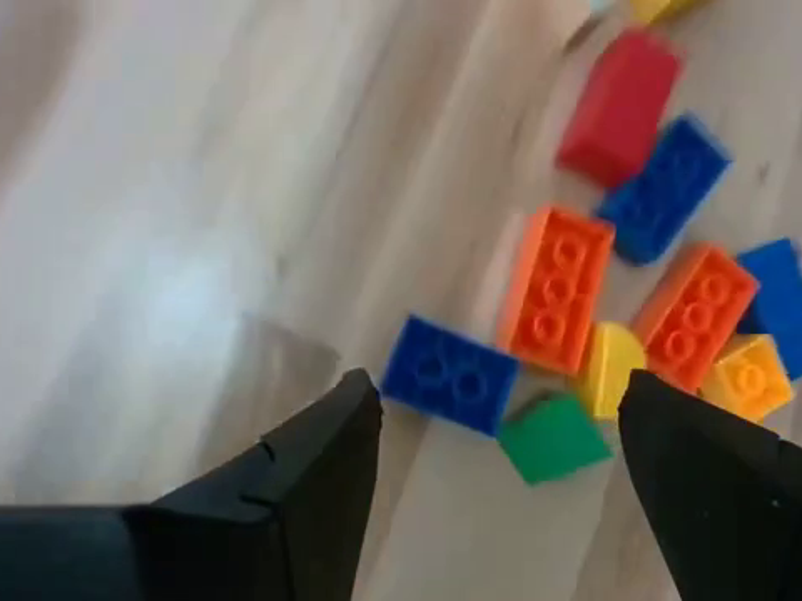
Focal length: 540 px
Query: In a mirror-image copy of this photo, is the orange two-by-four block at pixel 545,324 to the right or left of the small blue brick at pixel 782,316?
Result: Right.
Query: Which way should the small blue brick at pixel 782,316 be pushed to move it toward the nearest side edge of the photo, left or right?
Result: Right.
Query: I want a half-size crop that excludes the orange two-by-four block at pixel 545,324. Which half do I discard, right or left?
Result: Right.
